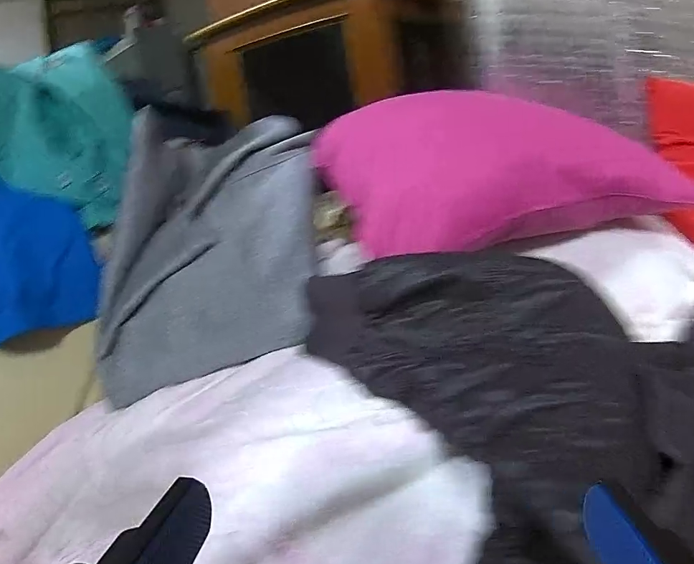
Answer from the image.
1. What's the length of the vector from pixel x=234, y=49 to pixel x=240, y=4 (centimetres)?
10
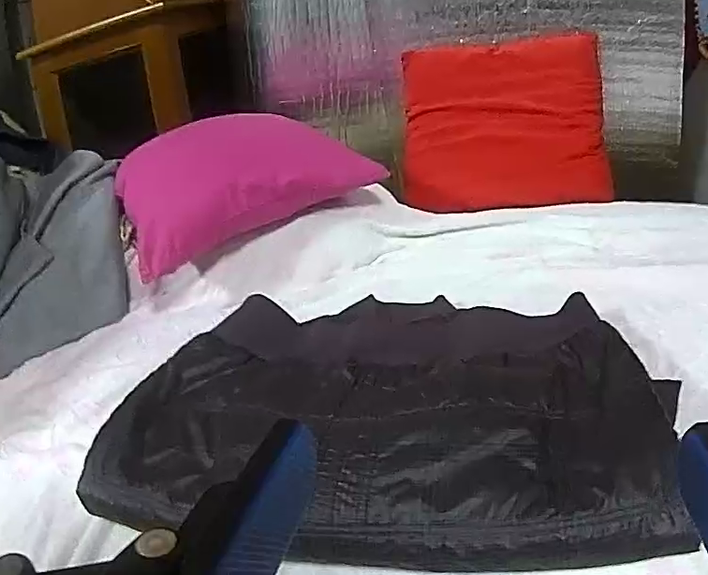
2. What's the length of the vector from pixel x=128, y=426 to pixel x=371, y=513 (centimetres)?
26
